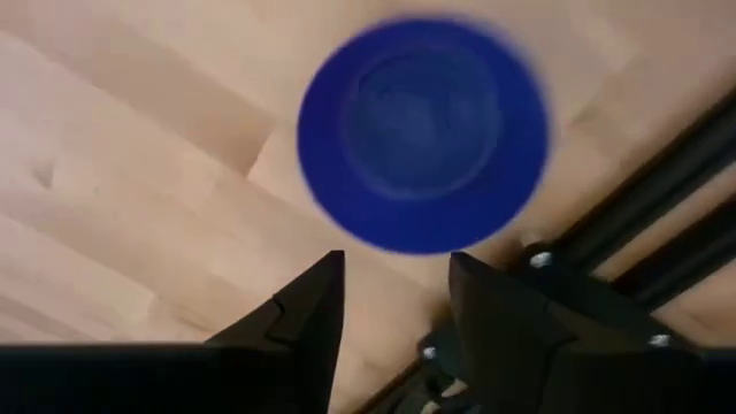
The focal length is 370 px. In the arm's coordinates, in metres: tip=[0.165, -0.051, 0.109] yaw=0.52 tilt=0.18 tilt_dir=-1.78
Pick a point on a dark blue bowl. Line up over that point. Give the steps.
Dark blue bowl: pixel (422, 116)
Spot straight below the gripper: (410, 141)
Gap right in the picture: about 0.006 m
Gap up in the picture: about 0.014 m
Picture right, in the arm's axes = (cos(yaw), sin(yaw)) = (cos(0.52), sin(0.52)) = (0.868, 0.497)
Picture up, in the arm's axes = (-sin(yaw), cos(yaw)) = (-0.497, 0.868)
Move = gap right * picture right + gap up * picture up = 0.006 * (0.868, 0.497) + 0.014 * (-0.497, 0.868) = (-0.002, 0.015) m
New position = tip + move = (0.165, -0.051) + (-0.002, 0.015) = (0.163, -0.036) m
Distance to move = sqrt((-0.002)^2 + 0.015^2) = 0.015 m
Lined up before moving (within 0.02 m)? 0.015 < 0.02, so yes
